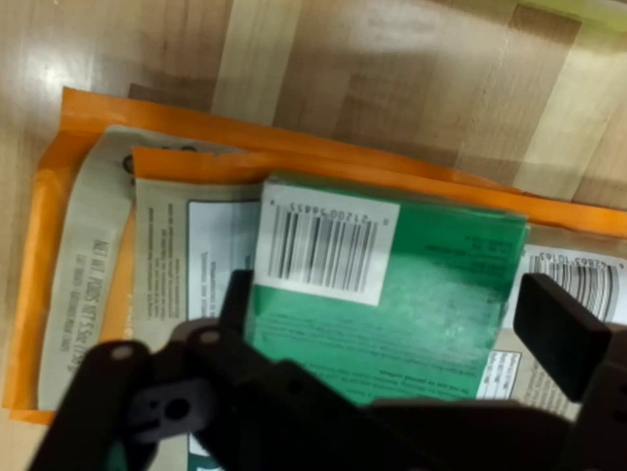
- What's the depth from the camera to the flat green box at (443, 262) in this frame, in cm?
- 15.8 cm
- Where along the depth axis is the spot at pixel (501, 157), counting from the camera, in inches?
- 8.3 in
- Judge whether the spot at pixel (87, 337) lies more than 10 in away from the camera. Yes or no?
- no
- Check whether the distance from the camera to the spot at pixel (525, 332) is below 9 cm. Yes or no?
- no
